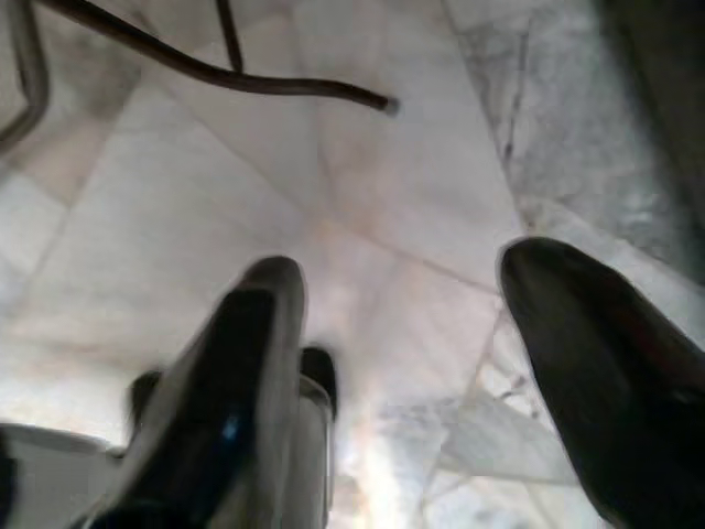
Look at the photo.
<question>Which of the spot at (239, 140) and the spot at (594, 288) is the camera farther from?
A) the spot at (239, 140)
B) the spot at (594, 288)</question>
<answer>A</answer>
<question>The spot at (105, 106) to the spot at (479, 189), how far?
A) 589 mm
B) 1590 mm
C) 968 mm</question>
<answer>A</answer>
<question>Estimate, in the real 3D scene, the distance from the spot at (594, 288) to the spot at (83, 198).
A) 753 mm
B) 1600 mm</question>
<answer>A</answer>
